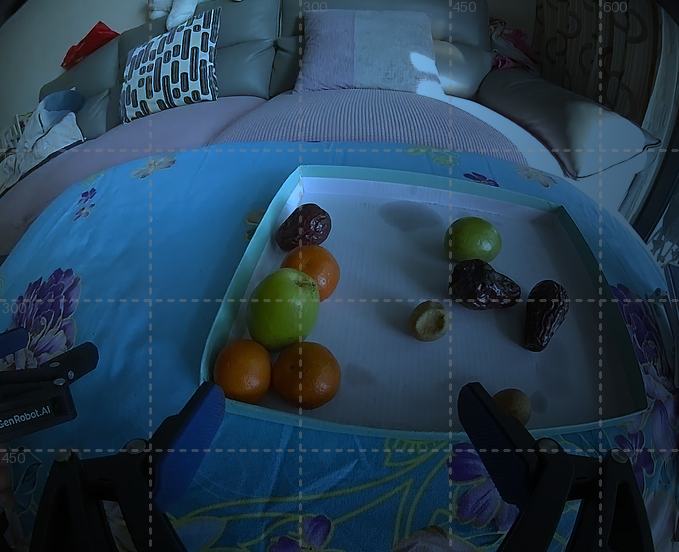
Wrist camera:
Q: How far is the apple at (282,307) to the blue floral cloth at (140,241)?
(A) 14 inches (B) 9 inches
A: (B)
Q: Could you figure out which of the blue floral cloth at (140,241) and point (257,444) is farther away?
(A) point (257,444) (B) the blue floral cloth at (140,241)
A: (B)
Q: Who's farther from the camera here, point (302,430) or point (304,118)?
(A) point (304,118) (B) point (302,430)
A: (A)
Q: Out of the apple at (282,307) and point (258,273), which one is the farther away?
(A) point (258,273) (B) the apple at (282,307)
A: (A)
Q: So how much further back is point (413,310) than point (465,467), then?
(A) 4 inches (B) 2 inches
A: (B)
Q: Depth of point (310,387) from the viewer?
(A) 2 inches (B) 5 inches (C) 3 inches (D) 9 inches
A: (B)
